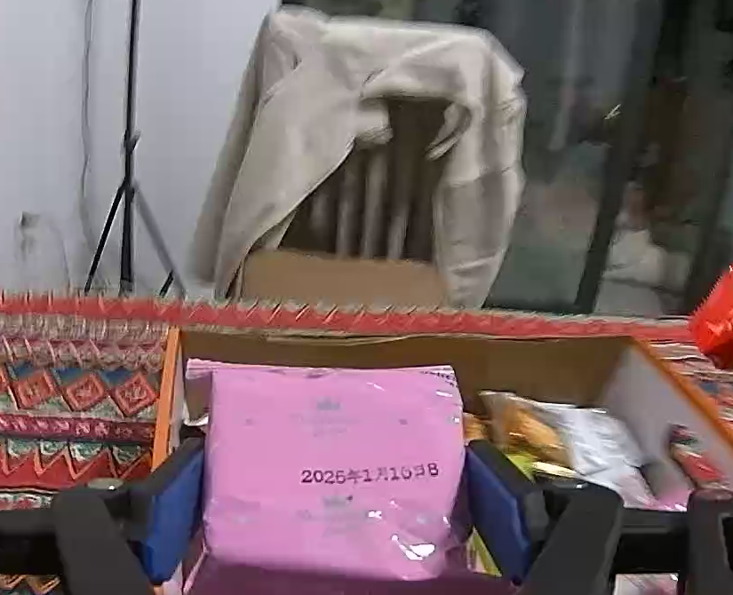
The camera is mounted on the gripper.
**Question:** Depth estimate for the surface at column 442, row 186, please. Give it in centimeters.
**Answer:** 121.3 centimeters

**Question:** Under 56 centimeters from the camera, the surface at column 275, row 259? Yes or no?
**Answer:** No

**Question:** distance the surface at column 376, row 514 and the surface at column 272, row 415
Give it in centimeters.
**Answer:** 3.1 centimeters

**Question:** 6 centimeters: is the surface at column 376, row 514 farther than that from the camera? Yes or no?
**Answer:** Yes

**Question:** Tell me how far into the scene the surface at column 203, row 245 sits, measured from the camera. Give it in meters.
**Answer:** 1.245 meters

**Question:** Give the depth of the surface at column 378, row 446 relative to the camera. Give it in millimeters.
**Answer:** 137 millimeters

